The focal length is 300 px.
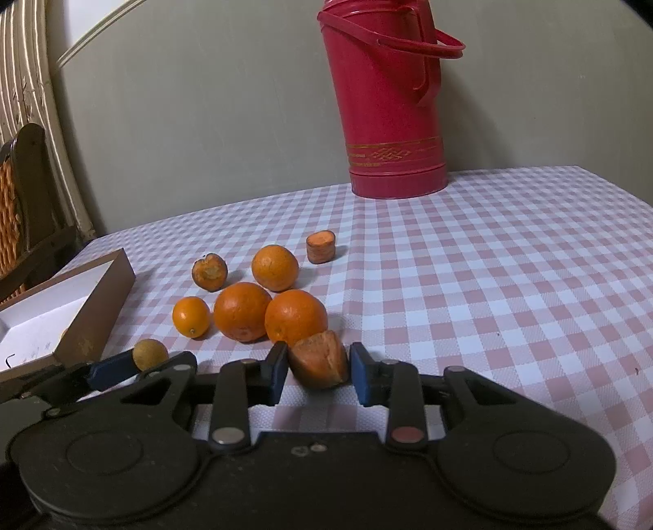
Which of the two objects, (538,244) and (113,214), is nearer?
(538,244)

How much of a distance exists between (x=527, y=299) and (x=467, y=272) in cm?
5.7

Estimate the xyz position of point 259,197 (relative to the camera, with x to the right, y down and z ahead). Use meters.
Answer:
(-0.119, -0.157, 0.582)

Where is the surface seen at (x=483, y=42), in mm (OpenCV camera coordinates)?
(288, -411, 353)

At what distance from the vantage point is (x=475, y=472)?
0.137 ft

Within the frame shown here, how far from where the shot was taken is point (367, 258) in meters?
0.27

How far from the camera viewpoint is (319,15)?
29.7 cm

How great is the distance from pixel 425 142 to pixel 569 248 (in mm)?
232

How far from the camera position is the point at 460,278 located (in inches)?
8.57

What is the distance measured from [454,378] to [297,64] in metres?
0.54

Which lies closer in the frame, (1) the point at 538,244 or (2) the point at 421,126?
(1) the point at 538,244

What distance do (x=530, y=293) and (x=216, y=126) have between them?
0.57 meters

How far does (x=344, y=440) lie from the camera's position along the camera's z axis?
57 millimetres

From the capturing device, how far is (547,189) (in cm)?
34.1

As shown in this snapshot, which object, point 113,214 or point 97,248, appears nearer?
point 97,248

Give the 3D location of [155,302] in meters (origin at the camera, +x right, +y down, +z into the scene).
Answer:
(-0.171, 0.027, 0.284)

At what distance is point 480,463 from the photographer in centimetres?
4.4

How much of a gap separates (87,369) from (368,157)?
393 millimetres

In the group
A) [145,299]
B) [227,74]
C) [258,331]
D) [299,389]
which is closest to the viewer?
[299,389]

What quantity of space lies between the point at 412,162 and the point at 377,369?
341mm

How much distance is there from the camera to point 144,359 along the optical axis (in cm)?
17.5

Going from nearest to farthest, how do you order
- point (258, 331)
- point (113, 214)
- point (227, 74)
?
point (258, 331) < point (227, 74) < point (113, 214)

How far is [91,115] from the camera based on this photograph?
51.8cm
